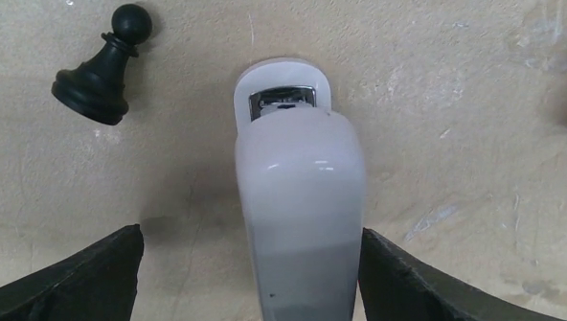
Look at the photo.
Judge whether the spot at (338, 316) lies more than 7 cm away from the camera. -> yep
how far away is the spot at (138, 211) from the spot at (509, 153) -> I get 13.7 cm.
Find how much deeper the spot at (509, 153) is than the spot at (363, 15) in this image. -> Approximately 2.7 cm.
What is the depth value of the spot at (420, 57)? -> It's about 13.2 cm away.
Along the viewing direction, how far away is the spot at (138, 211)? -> 14.8 cm or so.
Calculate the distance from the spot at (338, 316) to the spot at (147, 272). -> Estimated: 8.2 cm.
